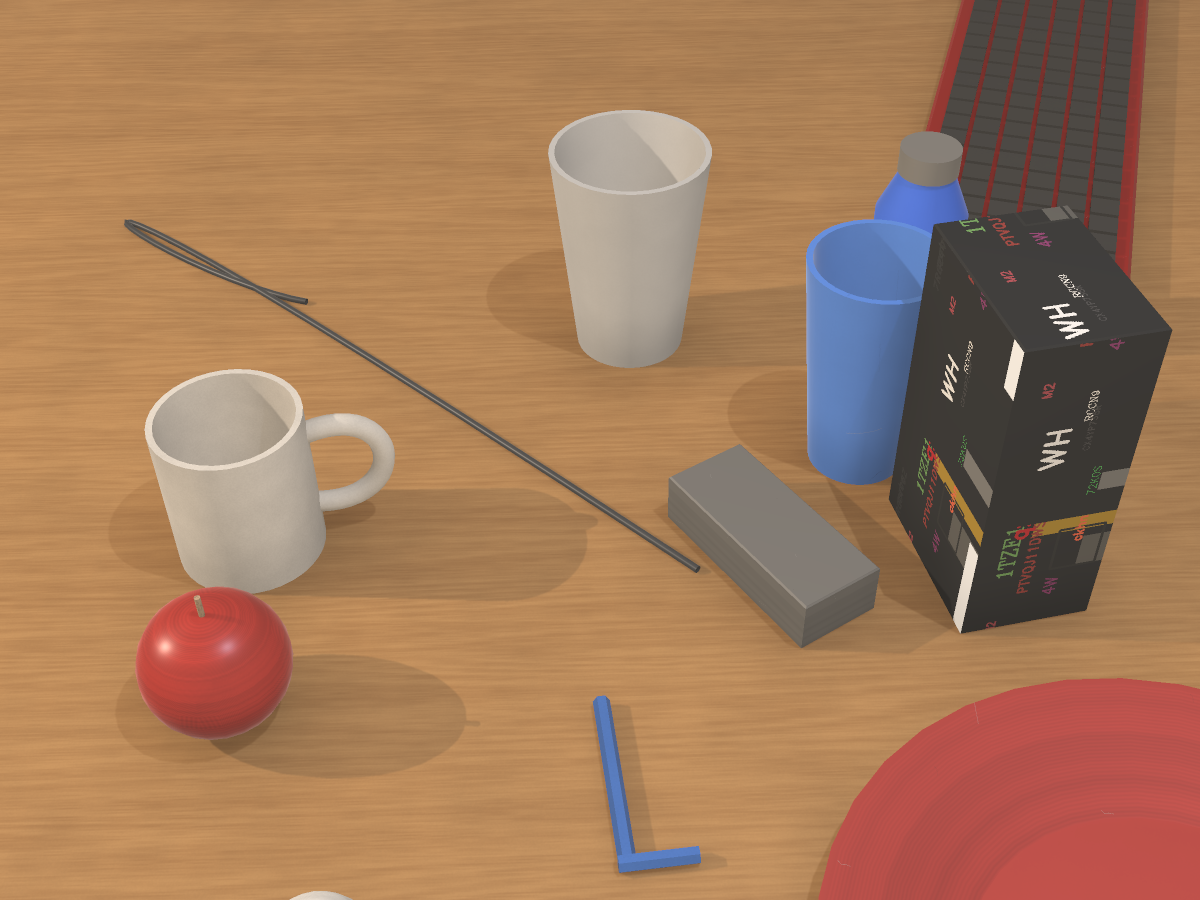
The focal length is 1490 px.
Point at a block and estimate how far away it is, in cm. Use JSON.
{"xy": [772, 545], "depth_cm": 65.2}
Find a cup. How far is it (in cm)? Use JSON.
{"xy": [629, 230], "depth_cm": 71.9}
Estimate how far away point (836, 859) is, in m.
0.541
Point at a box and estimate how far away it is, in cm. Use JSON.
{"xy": [1021, 413], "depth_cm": 56.4}
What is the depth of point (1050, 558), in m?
0.626
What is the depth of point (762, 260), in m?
0.861
